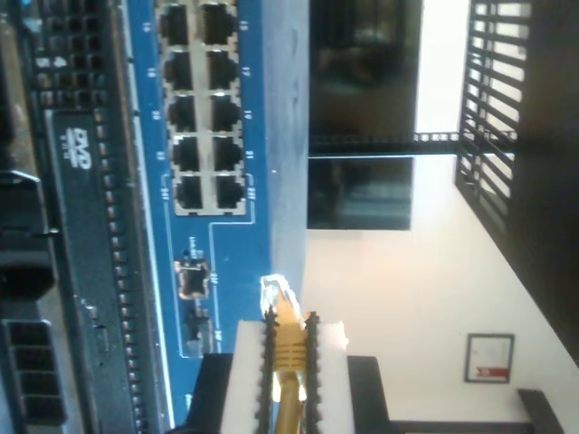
| the surface at (322, 234) or the surface at (356, 88) farther away | the surface at (322, 234) |
| the surface at (466, 298) range from camera | 2.86 m |
| distant one of the surface at (267, 163), the surface at (393, 261) | the surface at (393, 261) |
| viewer distance to the surface at (415, 84) | 2.37 m |
| distance from the surface at (393, 261) to the surface at (466, 298) | 0.44 m |
| the surface at (59, 193) z-depth | 0.19 m |
